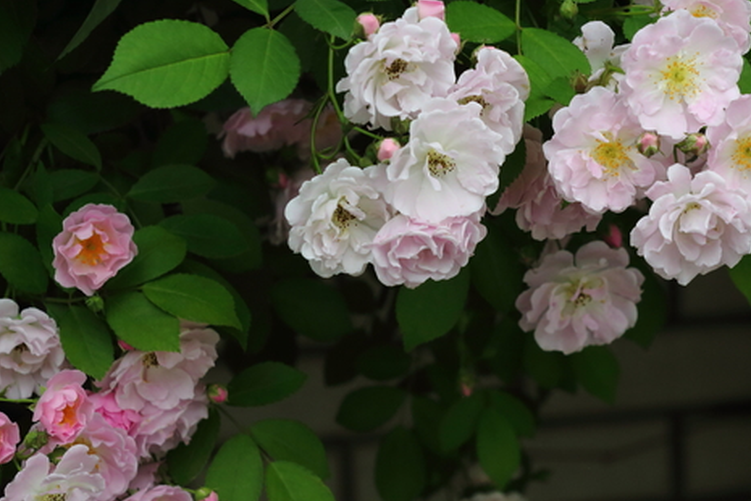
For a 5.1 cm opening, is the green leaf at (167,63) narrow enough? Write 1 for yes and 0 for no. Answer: 1
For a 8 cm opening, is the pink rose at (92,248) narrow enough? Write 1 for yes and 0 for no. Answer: 1
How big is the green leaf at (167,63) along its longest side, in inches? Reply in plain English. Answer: The physical length of the green leaf at (167,63) comes to roughly 2.0 in.
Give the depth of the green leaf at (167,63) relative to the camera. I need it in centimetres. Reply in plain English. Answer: The estimated depth of the green leaf at (167,63) from the camera is 65.8 cm.
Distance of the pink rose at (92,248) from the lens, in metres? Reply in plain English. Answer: From where the picture was taken, the pink rose at (92,248) is about 0.701 m away.
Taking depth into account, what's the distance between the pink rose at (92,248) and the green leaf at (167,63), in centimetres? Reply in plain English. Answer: In the real scene, the pink rose at (92,248) and the green leaf at (167,63) are separated by 8.9 cm, point to point.
